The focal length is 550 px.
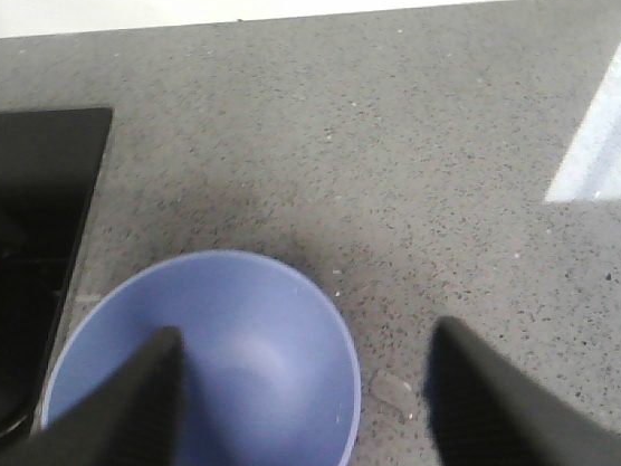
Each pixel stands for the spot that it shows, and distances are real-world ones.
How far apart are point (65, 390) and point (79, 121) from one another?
0.855 feet

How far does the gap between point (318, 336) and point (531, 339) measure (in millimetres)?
135

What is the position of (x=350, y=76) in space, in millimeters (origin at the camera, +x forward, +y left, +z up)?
(468, -34, 135)

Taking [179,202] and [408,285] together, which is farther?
[179,202]

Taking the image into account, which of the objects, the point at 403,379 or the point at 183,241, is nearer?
the point at 403,379

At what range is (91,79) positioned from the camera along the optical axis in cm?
49.0

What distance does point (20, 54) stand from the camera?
1.695 ft

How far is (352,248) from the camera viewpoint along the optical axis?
379mm

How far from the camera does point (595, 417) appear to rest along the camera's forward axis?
0.31 meters

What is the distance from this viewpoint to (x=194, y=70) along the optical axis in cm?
48.6

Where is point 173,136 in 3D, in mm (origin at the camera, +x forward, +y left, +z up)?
(447, 112, 79)

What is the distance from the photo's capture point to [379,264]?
14.60 inches

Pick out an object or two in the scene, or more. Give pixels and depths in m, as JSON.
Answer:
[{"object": "lighter blue bowl", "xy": [251, 371], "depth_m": 0.329}]

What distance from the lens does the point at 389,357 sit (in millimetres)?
337

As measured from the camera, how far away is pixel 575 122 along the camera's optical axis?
424 mm

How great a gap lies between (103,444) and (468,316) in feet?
0.99

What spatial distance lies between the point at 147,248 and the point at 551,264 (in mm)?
276

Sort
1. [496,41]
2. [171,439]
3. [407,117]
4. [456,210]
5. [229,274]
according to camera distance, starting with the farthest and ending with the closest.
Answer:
[496,41] > [407,117] > [456,210] > [229,274] > [171,439]
